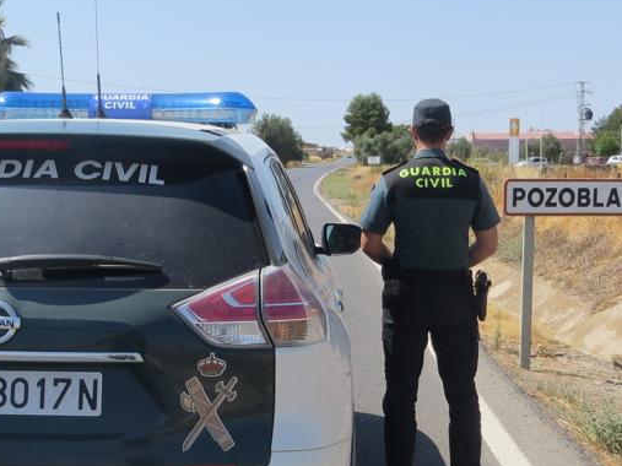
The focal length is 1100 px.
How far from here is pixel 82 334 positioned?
2932mm

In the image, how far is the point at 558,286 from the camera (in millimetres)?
16179

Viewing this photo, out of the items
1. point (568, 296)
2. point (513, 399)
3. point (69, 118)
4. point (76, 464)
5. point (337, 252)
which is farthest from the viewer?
point (568, 296)

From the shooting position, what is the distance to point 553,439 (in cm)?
662

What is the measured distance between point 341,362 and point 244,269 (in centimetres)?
65

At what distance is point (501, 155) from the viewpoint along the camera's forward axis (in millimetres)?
51074

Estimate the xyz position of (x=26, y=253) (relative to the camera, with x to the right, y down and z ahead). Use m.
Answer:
(-0.80, 0.06, 3.05)

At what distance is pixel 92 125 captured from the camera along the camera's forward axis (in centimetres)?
338

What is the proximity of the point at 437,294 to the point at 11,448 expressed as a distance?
257cm

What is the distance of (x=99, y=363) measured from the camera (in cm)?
294

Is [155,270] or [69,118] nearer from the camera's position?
[155,270]

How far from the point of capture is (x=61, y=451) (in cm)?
290

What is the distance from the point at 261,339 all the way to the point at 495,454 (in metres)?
3.51

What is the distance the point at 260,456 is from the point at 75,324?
623mm

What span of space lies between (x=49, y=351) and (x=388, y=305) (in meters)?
2.49

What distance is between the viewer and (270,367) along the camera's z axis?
302cm

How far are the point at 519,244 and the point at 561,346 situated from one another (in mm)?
9199

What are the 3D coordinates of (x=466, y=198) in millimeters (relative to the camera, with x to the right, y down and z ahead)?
(712, -159, 5141)

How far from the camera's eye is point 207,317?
2.99m

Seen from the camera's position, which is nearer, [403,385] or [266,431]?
[266,431]

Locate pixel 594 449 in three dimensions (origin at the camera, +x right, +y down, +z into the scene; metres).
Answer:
(1.63, 1.25, 6.44)

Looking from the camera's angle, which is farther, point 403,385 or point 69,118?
point 403,385

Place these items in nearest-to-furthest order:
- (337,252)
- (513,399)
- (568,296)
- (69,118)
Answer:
(69,118) → (337,252) → (513,399) → (568,296)
